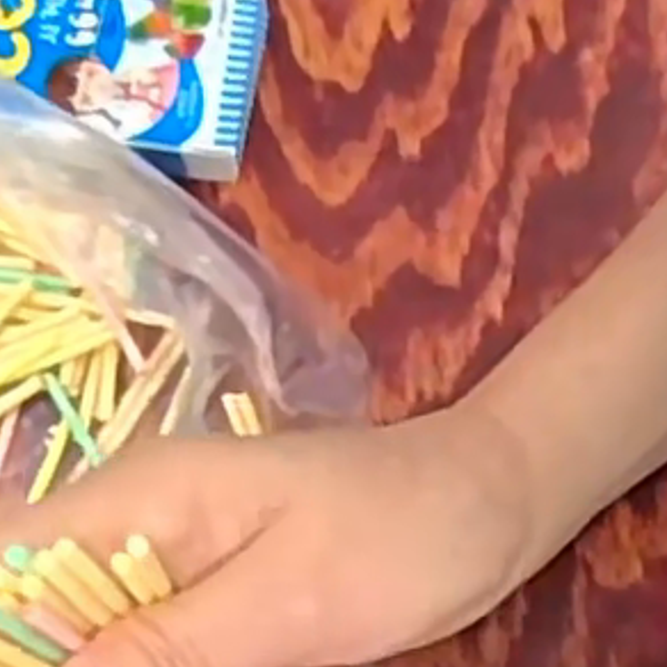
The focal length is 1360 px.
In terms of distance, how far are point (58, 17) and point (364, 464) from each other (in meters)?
0.241

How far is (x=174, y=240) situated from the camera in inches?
15.66

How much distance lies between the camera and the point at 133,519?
0.851 ft

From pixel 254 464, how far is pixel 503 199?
0.217m

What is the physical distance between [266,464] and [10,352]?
188mm

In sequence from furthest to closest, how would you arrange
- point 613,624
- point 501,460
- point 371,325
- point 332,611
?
point 371,325
point 613,624
point 501,460
point 332,611

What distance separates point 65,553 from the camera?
24.2 centimetres

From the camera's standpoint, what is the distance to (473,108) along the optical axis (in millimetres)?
468

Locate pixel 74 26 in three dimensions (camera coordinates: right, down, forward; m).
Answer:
(-0.083, -0.098, 0.451)

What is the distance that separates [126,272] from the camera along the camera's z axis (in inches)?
16.67

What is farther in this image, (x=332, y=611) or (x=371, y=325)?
(x=371, y=325)

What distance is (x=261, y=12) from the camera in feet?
1.520

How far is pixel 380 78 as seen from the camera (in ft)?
1.562

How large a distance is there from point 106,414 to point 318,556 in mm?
183

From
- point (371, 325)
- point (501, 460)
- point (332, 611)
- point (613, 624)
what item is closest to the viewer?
point (332, 611)

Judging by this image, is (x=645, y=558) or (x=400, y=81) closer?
(x=645, y=558)

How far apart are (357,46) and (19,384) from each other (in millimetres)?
165

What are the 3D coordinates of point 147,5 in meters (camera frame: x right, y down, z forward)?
(-0.060, -0.106, 0.454)

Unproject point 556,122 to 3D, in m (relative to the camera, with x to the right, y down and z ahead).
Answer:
(0.076, -0.071, 0.469)

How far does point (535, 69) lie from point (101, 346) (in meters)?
0.176

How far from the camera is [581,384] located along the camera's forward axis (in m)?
0.297

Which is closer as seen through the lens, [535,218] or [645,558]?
[645,558]

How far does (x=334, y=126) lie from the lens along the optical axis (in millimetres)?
471
